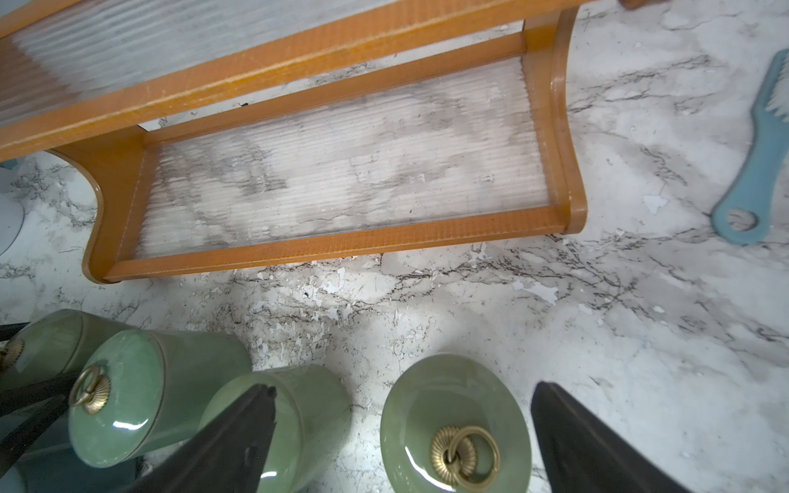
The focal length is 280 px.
The horizontal offset in the image from the tool tip to the sage green canister seen at (152,377) is 15.4cm left.
For the fingertips to be even with the sage green canister seen at (152,377), the arm must advance 5.6cm.
